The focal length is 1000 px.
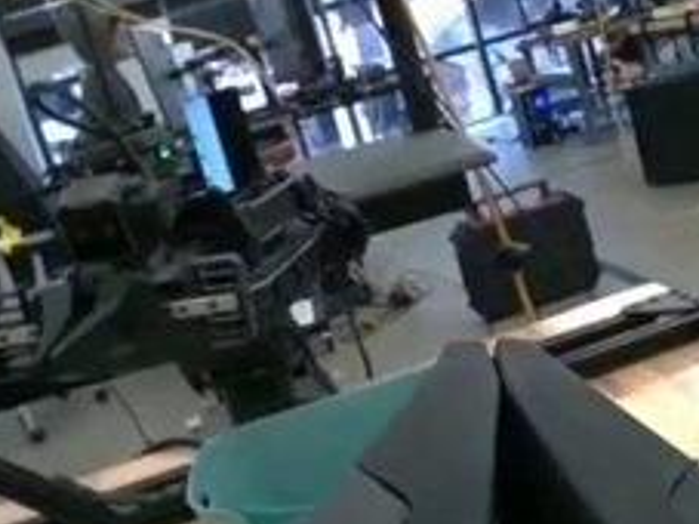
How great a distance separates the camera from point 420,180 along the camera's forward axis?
1.27 m

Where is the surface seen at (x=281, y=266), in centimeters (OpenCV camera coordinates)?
(-5.3, 0.3, 80.8)

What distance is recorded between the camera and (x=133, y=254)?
0.65 m

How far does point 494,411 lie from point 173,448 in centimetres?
90.4

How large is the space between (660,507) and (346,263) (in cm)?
91.6

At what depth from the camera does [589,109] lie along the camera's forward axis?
5.32 m

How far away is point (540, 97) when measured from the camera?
5327mm

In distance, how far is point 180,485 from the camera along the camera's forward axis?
796 millimetres

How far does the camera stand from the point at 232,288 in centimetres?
62.1

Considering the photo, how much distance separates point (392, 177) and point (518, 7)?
14.170 ft

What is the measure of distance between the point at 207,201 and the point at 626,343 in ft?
1.18

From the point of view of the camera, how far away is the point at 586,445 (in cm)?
8.0

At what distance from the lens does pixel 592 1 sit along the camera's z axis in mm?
5286

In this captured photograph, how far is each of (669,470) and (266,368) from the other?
28.20 inches

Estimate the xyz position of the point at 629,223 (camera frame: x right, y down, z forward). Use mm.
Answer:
(1192, -165, 4192)

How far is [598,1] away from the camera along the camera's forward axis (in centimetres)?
527.8

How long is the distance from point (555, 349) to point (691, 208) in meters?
3.52

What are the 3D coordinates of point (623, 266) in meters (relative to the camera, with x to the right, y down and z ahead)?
(1.013, 0.015, 3.651)
